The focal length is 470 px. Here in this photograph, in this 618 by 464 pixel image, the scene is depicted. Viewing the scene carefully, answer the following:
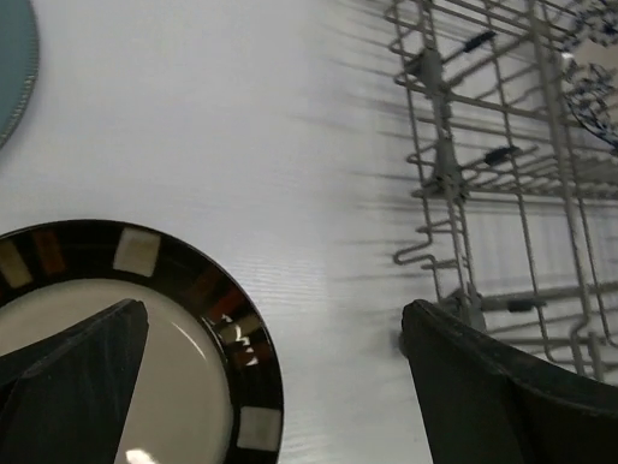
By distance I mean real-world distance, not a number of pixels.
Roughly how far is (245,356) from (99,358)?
189mm

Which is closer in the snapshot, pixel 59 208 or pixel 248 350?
pixel 59 208

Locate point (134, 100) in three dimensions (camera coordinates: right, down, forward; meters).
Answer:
(-0.114, -0.085, 0.305)

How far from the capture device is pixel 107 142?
291 mm

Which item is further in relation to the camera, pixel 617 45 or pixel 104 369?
pixel 617 45

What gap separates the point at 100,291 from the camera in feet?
0.860

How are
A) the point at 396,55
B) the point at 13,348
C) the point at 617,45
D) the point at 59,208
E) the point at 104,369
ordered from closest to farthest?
the point at 104,369, the point at 13,348, the point at 59,208, the point at 396,55, the point at 617,45

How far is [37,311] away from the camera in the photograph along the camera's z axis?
244 millimetres

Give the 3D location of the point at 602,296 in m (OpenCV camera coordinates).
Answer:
(0.338, 0.074, 0.546)

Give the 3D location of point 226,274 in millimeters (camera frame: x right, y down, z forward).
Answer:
(-52, 27, 292)

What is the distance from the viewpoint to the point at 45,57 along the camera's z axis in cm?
28.1

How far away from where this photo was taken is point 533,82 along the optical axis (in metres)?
0.563

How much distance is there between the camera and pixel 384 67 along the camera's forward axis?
1.443 feet

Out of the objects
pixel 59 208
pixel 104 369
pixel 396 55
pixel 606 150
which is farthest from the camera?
pixel 606 150

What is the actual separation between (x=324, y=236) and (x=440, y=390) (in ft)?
0.835

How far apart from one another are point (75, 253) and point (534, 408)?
0.245 meters

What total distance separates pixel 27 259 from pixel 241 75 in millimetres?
197

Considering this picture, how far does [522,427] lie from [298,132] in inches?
12.52

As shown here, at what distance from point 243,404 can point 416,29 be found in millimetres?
354

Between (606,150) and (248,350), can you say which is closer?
(248,350)

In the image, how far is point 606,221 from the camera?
58.6 centimetres

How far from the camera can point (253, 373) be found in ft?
0.965

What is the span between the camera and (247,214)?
333 millimetres
